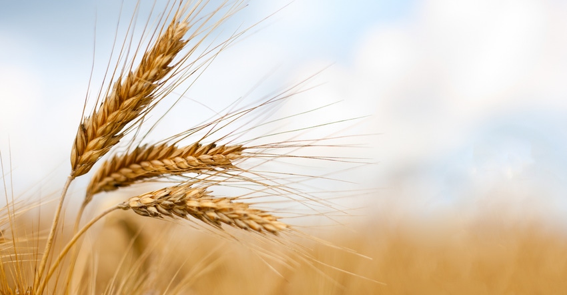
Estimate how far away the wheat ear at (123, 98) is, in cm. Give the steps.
Edge pixels: (189, 27), (71, 166)
Real size ≈ 8.1 cm
Apparent size = sqrt((189 - 71)^2 + (166 - 27)^2) = 182 px
Focal length ≈ 1250 px
Depth = focal length * real size / apparent size = 1250 * 8.1 / 182 = 55.6 cm
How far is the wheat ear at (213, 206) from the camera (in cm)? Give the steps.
Edge pixels: (121, 203), (288, 228)
Real size ≈ 7.2 cm
Apparent size = sqrt((288 - 121)^2 + (228 - 203)^2) = 169 px
Depth = focal length * real size / apparent size = 1250 * 7.2 / 169 = 53.3 cm
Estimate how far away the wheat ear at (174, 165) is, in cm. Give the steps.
Edge pixels: (87, 186), (245, 147)
Real size ≈ 7.4 cm
Apparent size = sqrt((245 - 87)^2 + (186 - 147)^2) = 163 px
Depth = focal length * real size / apparent size = 1250 * 7.4 / 163 = 56.7 cm
